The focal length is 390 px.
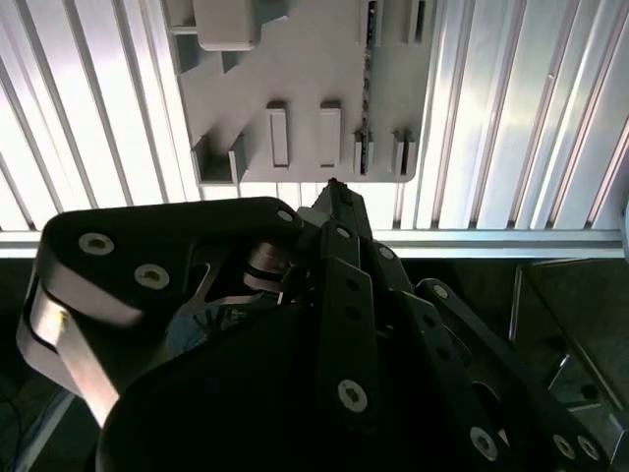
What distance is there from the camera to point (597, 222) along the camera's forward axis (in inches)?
15.58

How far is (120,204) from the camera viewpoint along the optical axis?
40.7 cm

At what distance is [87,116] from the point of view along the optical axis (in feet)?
1.172

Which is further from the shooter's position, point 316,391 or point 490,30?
point 490,30

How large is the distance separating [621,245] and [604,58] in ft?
0.664

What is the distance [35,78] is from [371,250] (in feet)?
1.204

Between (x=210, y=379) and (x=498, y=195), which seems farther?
(x=498, y=195)

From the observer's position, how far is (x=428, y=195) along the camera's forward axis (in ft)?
1.271

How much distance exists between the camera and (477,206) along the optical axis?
398mm

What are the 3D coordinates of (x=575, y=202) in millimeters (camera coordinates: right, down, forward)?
(262, -31, 385)

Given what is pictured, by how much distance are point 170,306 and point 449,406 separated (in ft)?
0.183

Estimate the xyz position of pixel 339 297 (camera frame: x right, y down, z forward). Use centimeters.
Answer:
(0.6, 1.5, 9.0)

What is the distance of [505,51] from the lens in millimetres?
315

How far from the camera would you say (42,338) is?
0.277 feet

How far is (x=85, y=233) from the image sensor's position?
0.078m

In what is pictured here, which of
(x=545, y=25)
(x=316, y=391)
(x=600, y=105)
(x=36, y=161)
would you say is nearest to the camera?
(x=316, y=391)

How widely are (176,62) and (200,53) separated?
3.8 cm

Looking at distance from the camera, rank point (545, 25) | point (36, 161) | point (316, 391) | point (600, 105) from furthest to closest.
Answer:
1. point (36, 161)
2. point (600, 105)
3. point (545, 25)
4. point (316, 391)

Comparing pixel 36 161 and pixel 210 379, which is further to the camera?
pixel 36 161

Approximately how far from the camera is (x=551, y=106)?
1.105 ft

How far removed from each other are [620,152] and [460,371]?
1.264 ft

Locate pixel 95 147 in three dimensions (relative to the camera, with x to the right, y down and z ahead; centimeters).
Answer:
(-21.1, -8.2, 37.4)

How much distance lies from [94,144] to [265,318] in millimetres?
366
